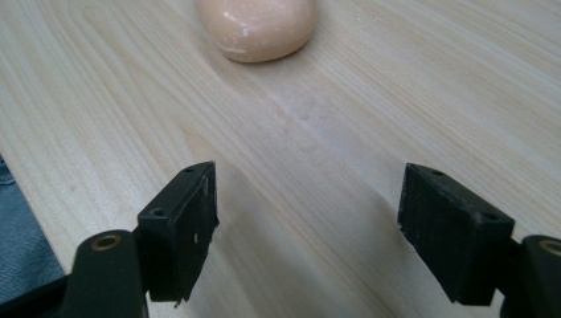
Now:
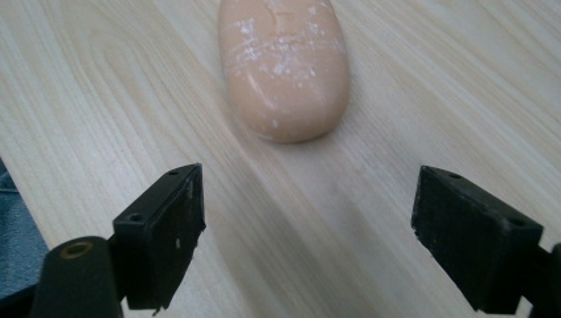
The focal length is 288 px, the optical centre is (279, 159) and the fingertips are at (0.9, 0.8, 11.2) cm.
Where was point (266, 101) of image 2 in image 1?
[234, 13]
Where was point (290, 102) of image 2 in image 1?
[257, 10]
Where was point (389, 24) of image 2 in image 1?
out of view
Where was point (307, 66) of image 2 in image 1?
out of view
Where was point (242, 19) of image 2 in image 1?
out of view
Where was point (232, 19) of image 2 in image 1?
out of view
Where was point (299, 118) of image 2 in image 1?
[268, 24]
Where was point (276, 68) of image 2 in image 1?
out of view
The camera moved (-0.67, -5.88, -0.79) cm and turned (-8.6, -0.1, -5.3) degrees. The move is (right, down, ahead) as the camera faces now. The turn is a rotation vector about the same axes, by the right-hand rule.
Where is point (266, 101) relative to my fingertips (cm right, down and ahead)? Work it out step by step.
Same point in image 1: (234, 13)
Lens distortion: small
Corrected for the turn = (234, 13) rotated by (8.6, 0.1, 5.3) degrees = (247, -50)
Shift in y = -50 - 101 = -151 px
Pixels from centre = -50 - 159 = -209 px
Depth = (focal length · move down - pixels from centre · move ahead) / shift = (288 · (-5.88) - (-209) · (-0.79)) / (-151) = (-1693.44 - 165.11) / (-151) = -1858.55 / (-151) = 12.3 cm
Right of the camera = (x - centre x) · depth / focal length = (266 - 279) · 12.3 / 288 = -0.6 cm
Down from the camera = (y - centre y) · depth / focal length = (101 - 159) · 12.3 / 288 = -2.5 cm
From the fingertips = (right, down, depth) - fingertips = (-0.6, -2.5, 12.3) - (0.9, 0.8, 11.2) = (-1.5, -3.3, 1.1) cm
Is that point where the fingertips would close? no
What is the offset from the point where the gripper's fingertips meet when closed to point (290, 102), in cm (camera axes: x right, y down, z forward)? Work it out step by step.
Same point in image 1: (257, 10)
Lens distortion: small
Corrected for the turn = (257, 10) rotated by (8.6, 0.1, 5.3) degrees = (273, -51)
Shift in y = -51 - 102 = -153 px
Pixels from centre = -51 - 159 = -210 px
Depth = (focal length · move down - pixels from centre · move ahead) / shift = (288 · (-5.88) - (-210) · (-0.79)) / (-153) = (-1693.44 - 165.9) / (-153) = -1859.34 / (-153) = 12.2 cm
Right of the camera = (x - centre x) · depth / focal length = (290 - 279) · 12.2 / 288 = 0.5 cm
Down from the camera = (y - centre y) · depth / focal length = (102 - 159) · 12.2 / 288 = -2.4 cm
From the fingertips = (right, down, depth) - fingertips = (0.5, -2.4, 12.2) - (0.9, 0.8, 11.2) = (-0.4, -3.2, 1.0) cm
Is that point where the fingertips would close? no
